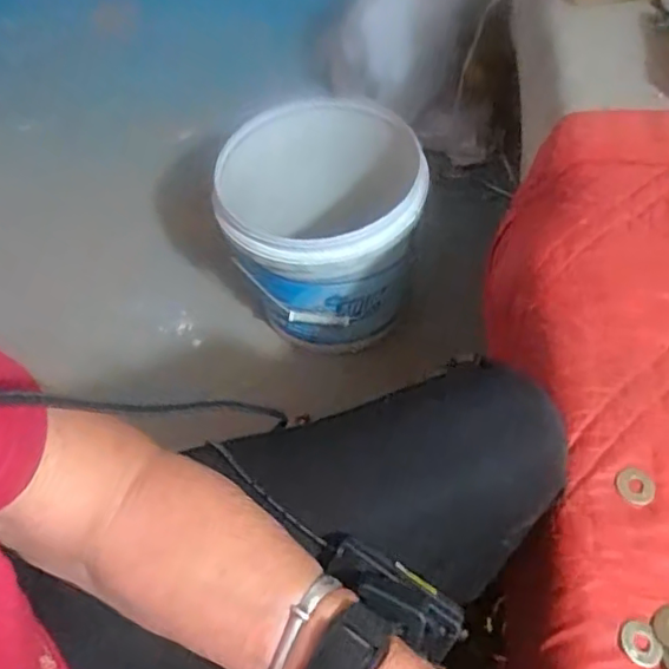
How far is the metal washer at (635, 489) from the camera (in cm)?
38.9
